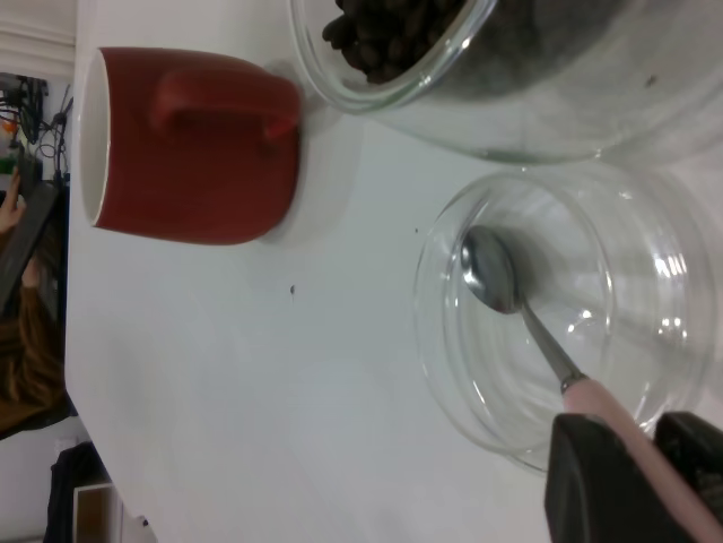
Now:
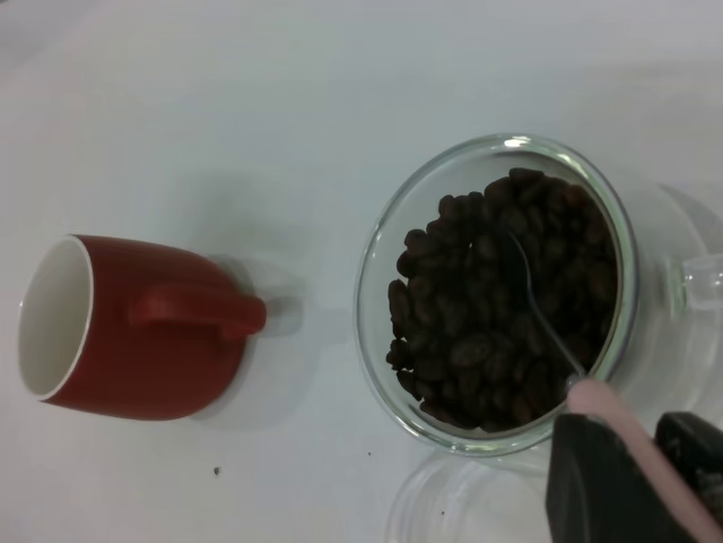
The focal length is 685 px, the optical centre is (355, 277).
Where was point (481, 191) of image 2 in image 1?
out of view
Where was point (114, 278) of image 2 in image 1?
[129, 81]
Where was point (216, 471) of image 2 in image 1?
[292, 290]
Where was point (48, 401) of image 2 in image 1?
[99, 225]
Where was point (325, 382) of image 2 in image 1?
[372, 165]
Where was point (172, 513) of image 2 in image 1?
[264, 340]
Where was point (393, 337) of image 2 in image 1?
[339, 9]
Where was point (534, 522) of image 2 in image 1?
[597, 255]
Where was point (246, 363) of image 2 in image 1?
[304, 170]
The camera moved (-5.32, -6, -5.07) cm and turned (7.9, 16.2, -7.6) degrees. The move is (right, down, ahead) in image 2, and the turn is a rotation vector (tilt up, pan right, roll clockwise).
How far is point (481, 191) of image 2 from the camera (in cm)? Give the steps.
Match in image 1: out of view, so can't triangulate
Estimated depth ~ 20.2 cm
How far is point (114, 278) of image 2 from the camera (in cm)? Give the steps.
Match in image 1: (129, 81)
Lens distortion: small
Without the rotation = (129, 81) rotated by (-7.9, -16.2, 7.6) degrees = (-75, 116)
Disparity in x = -75 - 114 = -189 px
Pixels from centre = -75 - 355 = -430 px
Depth = (focal length * move right - pixels from centre * move ahead) / disparity = (685 * (-5.32) - (-430) * (-5.07)) / (-189) = (-3644.2 - 2180.1) / (-189) = -5824.3 / (-189) = 30.8 cm
